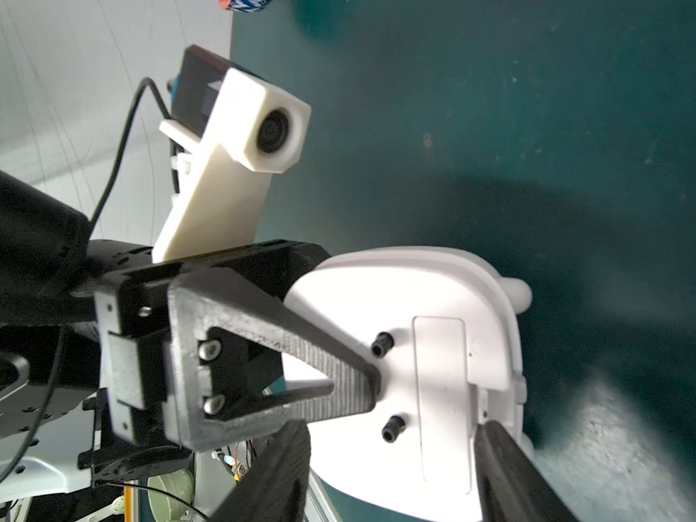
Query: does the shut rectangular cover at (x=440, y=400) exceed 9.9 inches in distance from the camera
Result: No.
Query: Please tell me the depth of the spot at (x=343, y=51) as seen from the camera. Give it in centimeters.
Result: Maybe 25.3 centimeters.
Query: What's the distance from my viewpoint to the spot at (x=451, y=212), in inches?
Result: 6.3 inches, roughly.
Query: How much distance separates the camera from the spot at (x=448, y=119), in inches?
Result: About 6.5 inches from the camera.
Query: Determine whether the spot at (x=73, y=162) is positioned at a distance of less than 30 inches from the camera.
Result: Yes.
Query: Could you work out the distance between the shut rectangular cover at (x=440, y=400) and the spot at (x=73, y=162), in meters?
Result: 0.638 meters
